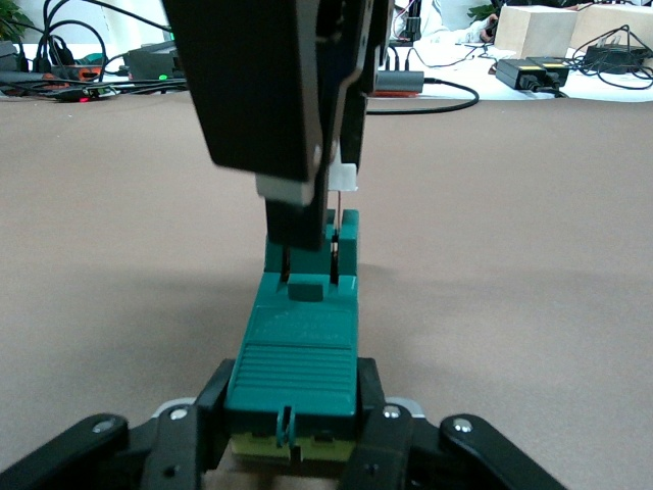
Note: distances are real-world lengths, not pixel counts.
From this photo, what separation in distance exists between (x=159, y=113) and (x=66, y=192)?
0.23 metres

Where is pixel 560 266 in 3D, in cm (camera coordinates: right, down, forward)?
(13.8, 1.0, 23.4)

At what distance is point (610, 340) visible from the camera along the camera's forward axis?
7.32 inches

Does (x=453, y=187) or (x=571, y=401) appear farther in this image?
(x=453, y=187)

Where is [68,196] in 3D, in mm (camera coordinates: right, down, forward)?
(-215, -44, 323)

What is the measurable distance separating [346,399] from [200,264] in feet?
0.48

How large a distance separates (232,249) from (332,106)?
149 millimetres

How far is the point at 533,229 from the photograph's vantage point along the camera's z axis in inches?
10.62

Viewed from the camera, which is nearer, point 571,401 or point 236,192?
point 571,401

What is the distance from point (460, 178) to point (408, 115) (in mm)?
186

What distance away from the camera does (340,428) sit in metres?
0.12

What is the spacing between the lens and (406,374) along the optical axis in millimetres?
172

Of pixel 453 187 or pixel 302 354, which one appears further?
pixel 453 187

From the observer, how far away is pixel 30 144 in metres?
0.43

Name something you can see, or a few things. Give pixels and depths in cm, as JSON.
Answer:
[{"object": "load switch", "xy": [297, 343], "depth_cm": 14.6}]

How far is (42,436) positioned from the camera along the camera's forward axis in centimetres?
15.1

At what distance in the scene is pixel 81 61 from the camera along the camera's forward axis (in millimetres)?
776

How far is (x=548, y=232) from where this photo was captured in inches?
10.46
